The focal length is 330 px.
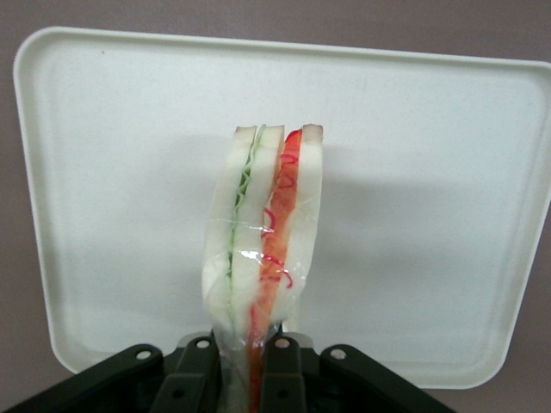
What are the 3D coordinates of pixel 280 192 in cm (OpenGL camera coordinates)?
(0.1, 0.9, -15.7)

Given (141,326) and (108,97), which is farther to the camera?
(141,326)

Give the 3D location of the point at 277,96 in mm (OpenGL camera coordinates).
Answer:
(0, 80, -233)

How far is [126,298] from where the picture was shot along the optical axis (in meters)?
0.271

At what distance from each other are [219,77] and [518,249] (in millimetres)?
266

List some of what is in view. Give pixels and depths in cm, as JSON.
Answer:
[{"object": "tray", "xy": [431, 215], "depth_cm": 25.8}, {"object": "sandwich", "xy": [263, 249], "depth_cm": 14.3}]

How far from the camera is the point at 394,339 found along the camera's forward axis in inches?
11.28

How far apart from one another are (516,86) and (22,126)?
1.123ft

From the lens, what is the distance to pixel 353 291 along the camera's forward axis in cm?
27.3

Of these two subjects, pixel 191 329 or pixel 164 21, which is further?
pixel 191 329

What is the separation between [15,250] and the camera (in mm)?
260

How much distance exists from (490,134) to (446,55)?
0.067m

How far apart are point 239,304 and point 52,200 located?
19.4 centimetres

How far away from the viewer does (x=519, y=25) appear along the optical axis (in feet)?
0.735

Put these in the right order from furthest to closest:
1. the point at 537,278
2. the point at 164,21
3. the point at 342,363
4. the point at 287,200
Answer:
1. the point at 537,278
2. the point at 164,21
3. the point at 287,200
4. the point at 342,363

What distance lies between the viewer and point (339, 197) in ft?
0.828

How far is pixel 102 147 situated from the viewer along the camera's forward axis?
239 millimetres

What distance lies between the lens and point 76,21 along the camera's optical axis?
219 millimetres
